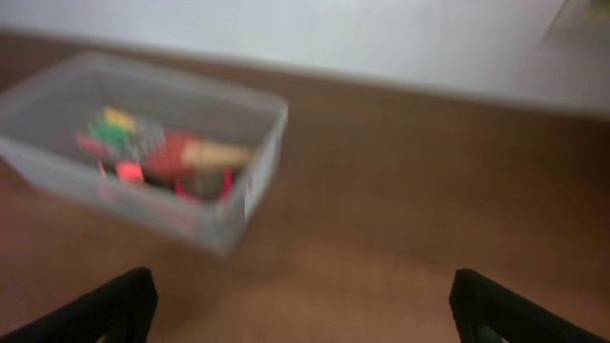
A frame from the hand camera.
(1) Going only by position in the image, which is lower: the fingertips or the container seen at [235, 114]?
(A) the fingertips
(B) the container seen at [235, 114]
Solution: A
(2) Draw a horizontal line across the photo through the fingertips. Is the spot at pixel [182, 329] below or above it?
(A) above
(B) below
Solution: B
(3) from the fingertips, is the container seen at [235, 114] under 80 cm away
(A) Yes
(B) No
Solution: A
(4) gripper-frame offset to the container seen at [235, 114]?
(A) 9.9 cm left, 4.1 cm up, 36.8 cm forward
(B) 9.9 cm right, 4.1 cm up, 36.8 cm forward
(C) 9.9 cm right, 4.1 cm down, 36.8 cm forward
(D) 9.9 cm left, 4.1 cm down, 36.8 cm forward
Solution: D
